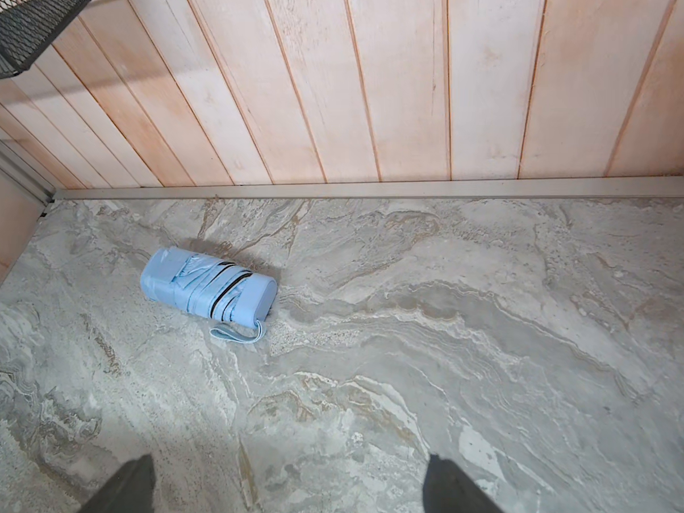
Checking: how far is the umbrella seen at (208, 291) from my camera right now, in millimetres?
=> 389 millimetres
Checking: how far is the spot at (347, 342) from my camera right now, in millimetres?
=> 362 millimetres
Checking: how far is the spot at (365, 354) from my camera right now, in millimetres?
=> 352 millimetres
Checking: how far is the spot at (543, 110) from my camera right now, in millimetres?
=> 361 millimetres
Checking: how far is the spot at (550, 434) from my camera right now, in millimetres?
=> 291 millimetres
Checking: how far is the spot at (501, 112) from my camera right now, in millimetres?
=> 371 millimetres
